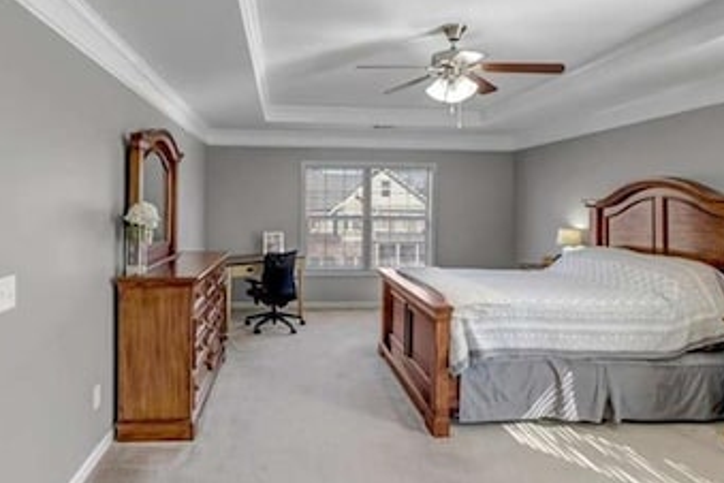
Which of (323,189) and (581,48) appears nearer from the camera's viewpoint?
(581,48)

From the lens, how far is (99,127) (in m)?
2.89

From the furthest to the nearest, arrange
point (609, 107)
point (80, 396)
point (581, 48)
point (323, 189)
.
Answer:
1. point (323, 189)
2. point (609, 107)
3. point (581, 48)
4. point (80, 396)

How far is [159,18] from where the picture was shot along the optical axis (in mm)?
2705

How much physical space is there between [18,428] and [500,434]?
2765 millimetres

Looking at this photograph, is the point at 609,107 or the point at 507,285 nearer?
the point at 507,285

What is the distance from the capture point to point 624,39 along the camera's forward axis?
12.7 feet

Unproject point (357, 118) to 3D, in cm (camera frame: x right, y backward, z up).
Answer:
(-8, -652, 152)

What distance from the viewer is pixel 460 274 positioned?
4.97m

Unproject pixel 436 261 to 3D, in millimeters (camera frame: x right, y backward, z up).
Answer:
(1020, -7789, -257)

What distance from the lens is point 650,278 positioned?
419cm

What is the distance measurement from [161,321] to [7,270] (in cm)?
135

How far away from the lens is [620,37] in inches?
150

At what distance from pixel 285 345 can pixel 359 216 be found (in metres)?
2.63

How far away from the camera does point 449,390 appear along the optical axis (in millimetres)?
3622

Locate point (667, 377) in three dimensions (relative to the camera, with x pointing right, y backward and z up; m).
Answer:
(2.05, -3.90, -0.90)

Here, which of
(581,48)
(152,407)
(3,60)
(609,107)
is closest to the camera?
(3,60)

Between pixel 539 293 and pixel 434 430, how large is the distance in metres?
1.26

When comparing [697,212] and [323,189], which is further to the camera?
[323,189]

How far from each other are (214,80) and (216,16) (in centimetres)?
150

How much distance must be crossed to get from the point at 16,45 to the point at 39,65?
0.19 m

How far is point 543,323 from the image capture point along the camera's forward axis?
3.80 metres

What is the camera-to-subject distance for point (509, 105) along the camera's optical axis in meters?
5.88
